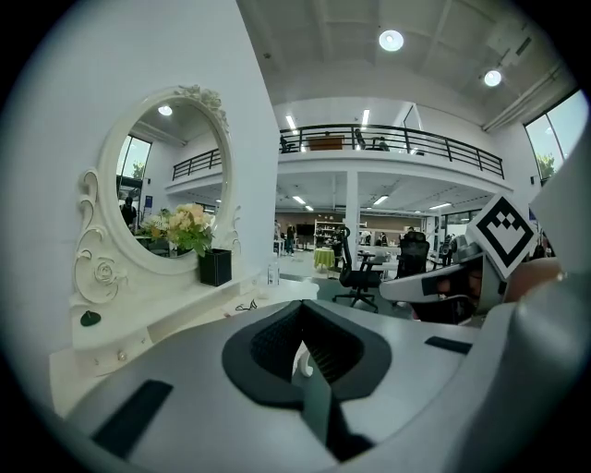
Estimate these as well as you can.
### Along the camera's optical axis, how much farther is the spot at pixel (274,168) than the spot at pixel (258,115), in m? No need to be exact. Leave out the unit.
0.4

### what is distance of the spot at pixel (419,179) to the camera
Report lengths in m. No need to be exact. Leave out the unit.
2.5

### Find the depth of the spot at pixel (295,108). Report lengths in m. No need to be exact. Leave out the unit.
3.5

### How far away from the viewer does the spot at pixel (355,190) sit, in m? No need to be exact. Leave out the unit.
2.7

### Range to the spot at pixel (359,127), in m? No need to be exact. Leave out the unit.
2.8

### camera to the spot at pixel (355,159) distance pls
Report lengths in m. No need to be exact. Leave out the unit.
2.7

